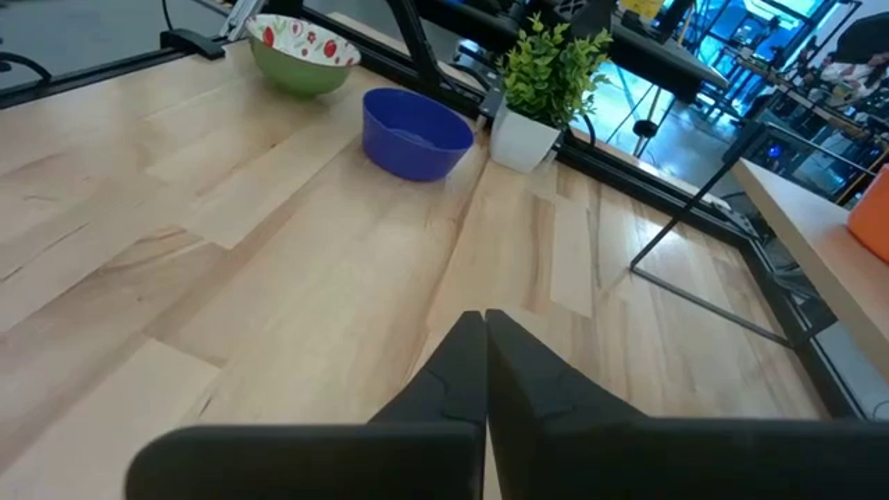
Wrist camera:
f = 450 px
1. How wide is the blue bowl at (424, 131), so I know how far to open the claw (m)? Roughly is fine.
0.10 meters
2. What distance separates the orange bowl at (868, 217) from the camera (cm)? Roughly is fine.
32 centimeters
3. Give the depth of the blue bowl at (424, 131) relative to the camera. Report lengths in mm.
507 millimeters
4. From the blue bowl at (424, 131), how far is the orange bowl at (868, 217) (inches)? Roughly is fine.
15 inches
